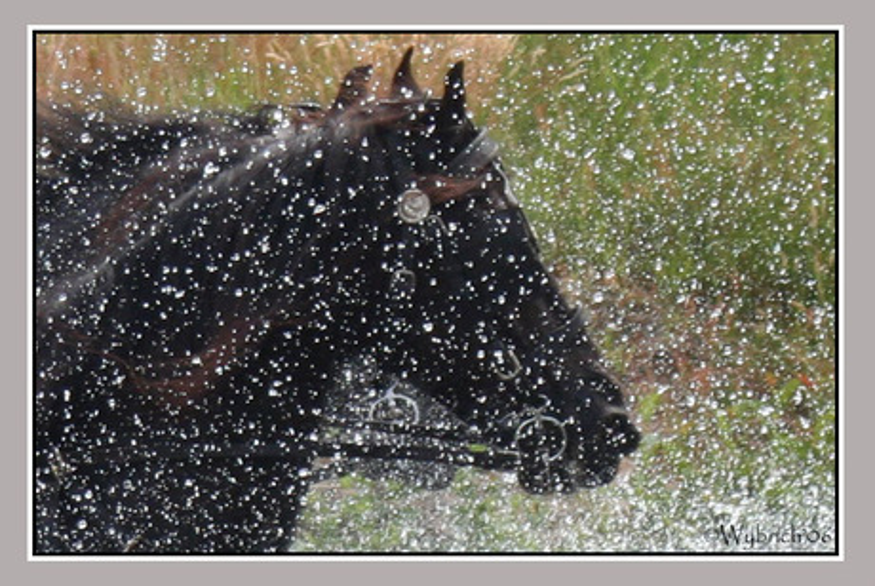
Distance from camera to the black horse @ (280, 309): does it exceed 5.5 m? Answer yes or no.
no
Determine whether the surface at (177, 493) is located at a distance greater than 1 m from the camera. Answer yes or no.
yes
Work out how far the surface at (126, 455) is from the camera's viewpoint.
2.74 m
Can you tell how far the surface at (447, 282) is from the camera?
2.60 m
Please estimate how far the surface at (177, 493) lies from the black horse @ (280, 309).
0.44 m
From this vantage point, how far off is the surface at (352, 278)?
2.59 m
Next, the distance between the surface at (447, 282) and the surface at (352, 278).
0.16 m
